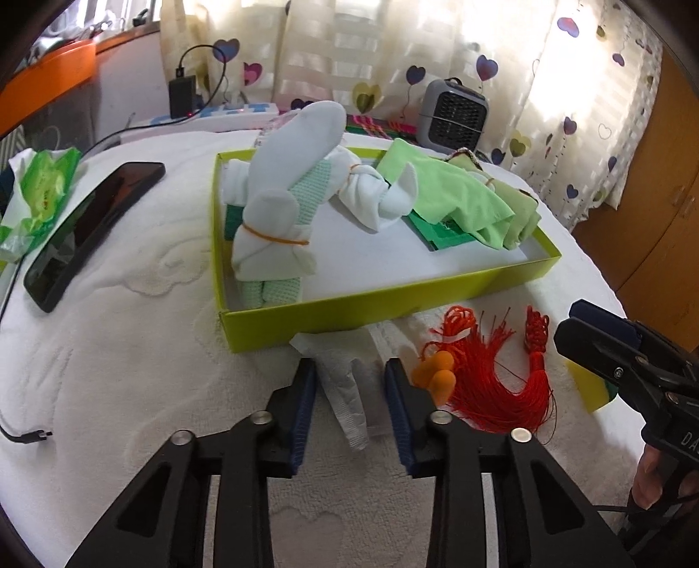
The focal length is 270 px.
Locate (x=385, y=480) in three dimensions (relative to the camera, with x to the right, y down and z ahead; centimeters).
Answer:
(1.6, 8.2, 9.9)

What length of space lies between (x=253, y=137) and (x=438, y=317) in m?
0.29

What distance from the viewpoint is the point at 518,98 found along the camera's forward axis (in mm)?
378

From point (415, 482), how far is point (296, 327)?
92 mm

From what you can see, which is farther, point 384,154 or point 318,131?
point 384,154

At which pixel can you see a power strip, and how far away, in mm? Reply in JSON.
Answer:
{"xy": [219, 116], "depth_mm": 289}

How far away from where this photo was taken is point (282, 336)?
121 mm

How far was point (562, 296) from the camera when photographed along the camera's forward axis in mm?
216

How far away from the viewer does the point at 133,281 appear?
0.13 metres

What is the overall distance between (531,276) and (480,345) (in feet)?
0.34

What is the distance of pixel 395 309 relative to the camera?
139 millimetres

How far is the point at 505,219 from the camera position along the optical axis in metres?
0.20

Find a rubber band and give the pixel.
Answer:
(274,239)

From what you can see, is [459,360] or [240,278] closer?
[240,278]

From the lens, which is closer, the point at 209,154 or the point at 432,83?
the point at 209,154

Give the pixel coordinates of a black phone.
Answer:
[87,228]

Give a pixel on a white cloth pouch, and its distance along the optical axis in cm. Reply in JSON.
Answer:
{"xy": [346, 385], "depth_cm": 11.7}

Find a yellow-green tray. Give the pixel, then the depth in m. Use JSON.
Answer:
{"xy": [349, 306], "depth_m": 0.119}

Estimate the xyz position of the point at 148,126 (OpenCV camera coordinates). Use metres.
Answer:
(-0.295, -0.252, 0.252)

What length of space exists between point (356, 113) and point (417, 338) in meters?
0.48

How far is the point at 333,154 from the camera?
0.391ft

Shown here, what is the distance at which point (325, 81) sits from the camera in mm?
365

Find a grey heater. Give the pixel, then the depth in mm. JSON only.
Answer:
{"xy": [454, 112], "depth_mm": 337}
